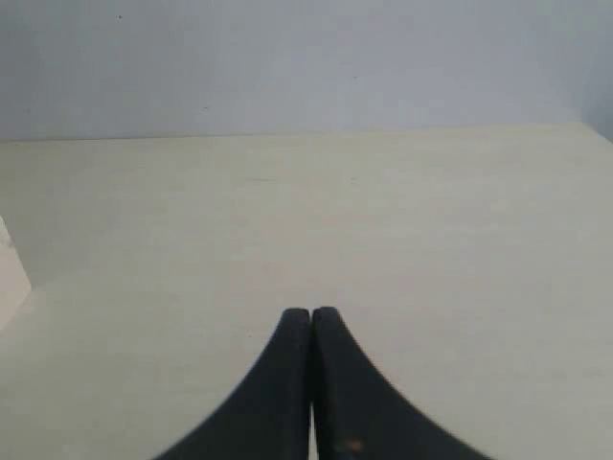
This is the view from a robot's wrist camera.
<question>Going by depth from the camera, is the spot at pixel 436,40 the nearer one relative to the spot at pixel 184,225? (Y/N)</question>
<answer>N</answer>
<question>Depth of the spot at pixel 90,286 from the viewer? (Unit: inches)</question>
<answer>16.4</answer>
<question>Let me know the depth of the spot at pixel 274,425. (Unit: inches)</question>
<answer>2.7</answer>
<question>What's the distance from my viewpoint to the spot at pixel 328,202? (Unit: inches)</question>
<answer>20.9</answer>
